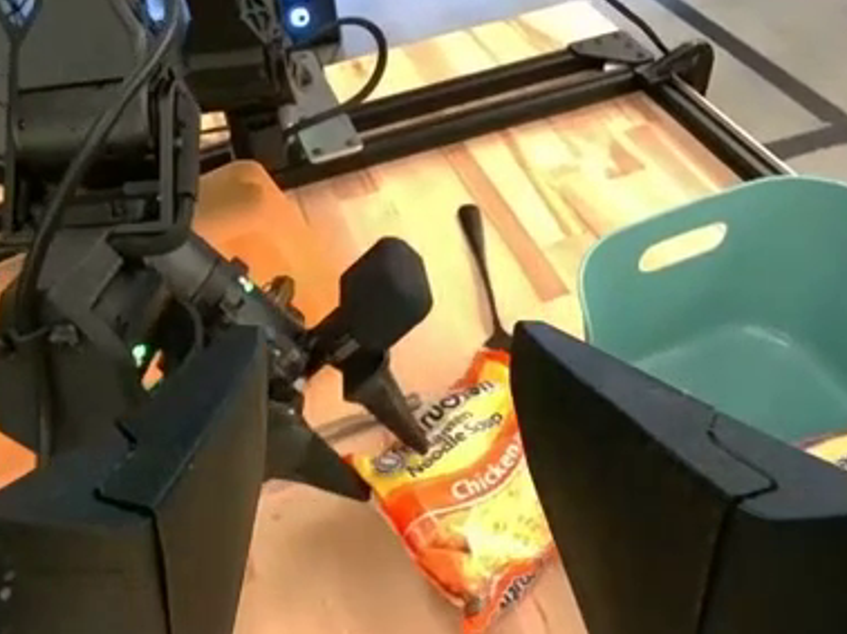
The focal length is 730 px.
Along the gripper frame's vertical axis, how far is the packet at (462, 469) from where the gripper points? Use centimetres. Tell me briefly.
The gripper should go 20.5 centimetres down.

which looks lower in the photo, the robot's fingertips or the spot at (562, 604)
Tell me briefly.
In the photo, the spot at (562, 604) appears lower than the robot's fingertips.

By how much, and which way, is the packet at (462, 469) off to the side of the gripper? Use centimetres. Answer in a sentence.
Taken left-right from the claw, the packet at (462, 469) is located 6.0 centimetres right.

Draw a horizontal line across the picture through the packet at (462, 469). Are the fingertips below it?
No.

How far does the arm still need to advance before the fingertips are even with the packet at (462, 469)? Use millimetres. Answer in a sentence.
Projected onto the approach axis, the distance from the fingertips to the packet at (462, 469) comes to 237 millimetres.

